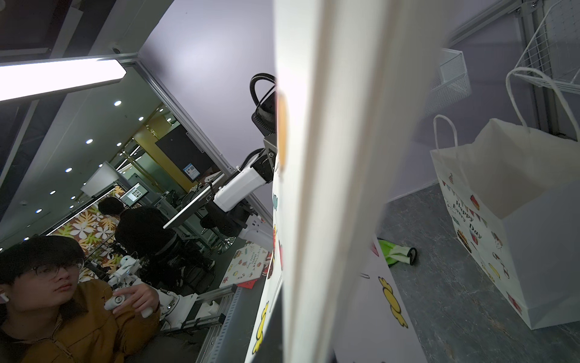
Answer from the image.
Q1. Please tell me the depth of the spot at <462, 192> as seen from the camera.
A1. 0.360 m

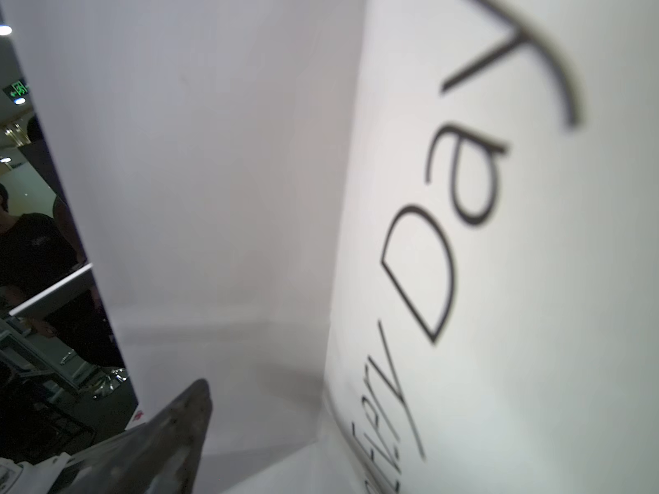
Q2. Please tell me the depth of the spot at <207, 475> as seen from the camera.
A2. 0.157 m

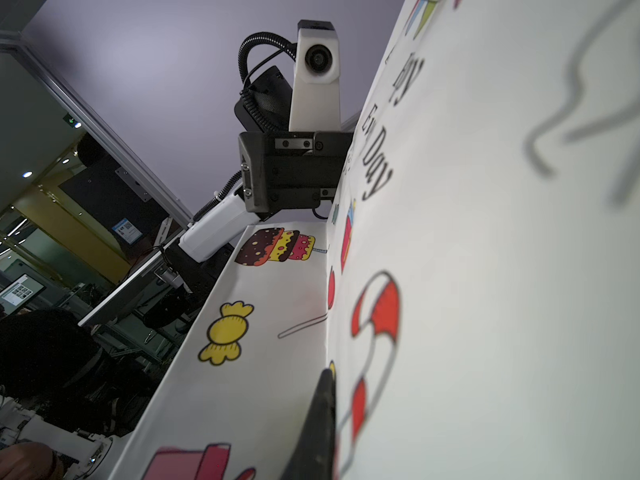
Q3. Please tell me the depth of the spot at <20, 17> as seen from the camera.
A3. 0.590 m

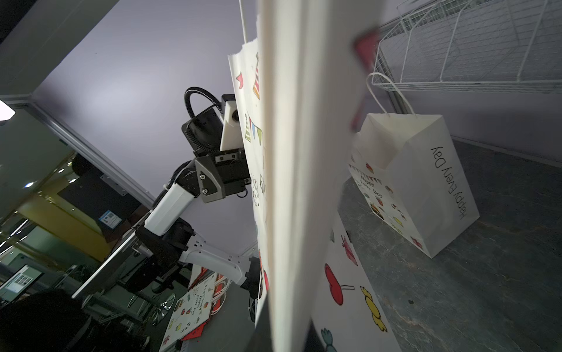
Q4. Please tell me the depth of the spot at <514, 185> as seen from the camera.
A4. 0.447 m

